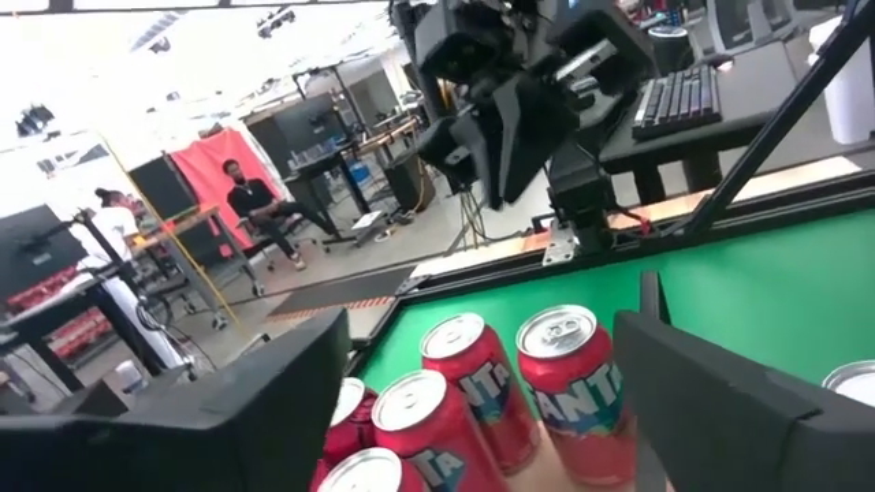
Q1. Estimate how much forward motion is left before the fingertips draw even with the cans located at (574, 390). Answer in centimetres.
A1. ~13.4 centimeters

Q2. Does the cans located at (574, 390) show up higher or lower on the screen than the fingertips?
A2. Lower

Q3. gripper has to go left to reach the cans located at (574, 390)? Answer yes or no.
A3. No

